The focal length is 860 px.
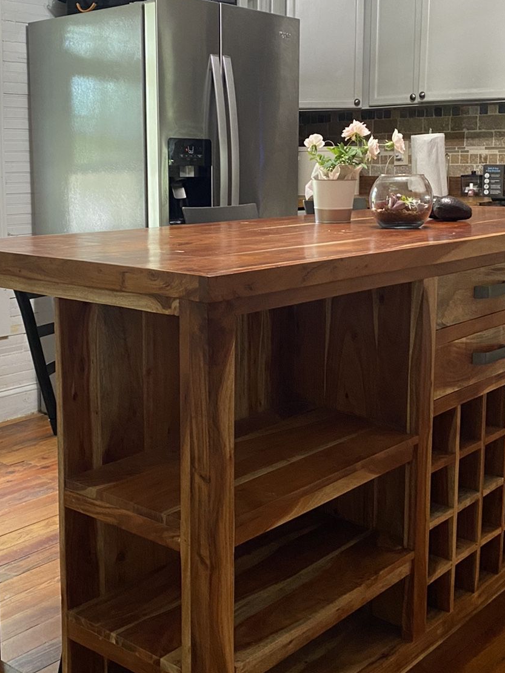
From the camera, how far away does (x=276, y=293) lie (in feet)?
4.35

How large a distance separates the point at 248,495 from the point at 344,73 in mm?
3626

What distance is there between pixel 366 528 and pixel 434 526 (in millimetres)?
149

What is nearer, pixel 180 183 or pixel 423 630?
pixel 423 630

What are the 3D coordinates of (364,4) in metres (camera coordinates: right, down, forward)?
(0.60, -1.80, 4.59)

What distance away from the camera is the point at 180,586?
167cm

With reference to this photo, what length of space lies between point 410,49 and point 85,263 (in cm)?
355

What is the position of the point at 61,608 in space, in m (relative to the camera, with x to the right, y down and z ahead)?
(-0.37, 0.53, 1.70)

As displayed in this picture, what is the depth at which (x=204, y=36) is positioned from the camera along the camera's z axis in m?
3.58

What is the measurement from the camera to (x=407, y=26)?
443 centimetres

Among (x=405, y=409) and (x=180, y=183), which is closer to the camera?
(x=405, y=409)

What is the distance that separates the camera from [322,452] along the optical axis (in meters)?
1.70

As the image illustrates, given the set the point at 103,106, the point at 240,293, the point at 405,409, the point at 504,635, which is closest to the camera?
the point at 240,293

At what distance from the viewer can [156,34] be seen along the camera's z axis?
3.39m

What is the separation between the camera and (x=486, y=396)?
6.80 ft

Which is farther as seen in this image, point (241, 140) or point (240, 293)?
point (241, 140)

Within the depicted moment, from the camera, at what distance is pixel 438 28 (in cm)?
432

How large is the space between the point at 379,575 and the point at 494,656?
23.5 inches

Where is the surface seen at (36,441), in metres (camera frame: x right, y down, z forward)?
(-0.93, 0.45, 3.72)

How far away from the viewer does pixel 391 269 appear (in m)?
1.57

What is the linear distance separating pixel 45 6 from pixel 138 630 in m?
3.24

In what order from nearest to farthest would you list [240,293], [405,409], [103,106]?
[240,293] → [405,409] → [103,106]

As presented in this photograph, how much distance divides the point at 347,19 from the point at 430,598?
11.4 feet
